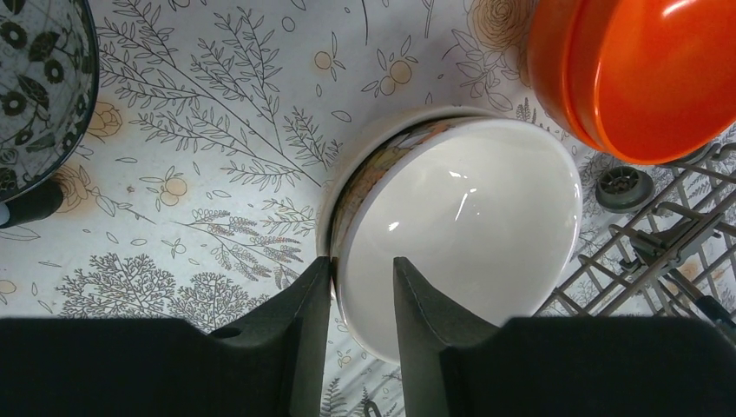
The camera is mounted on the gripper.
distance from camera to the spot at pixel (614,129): 18.0cm
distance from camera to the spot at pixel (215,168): 19.1cm
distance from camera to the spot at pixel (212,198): 19.7cm
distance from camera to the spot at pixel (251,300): 23.2cm
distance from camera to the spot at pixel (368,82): 19.5cm
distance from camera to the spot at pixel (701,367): 3.2cm
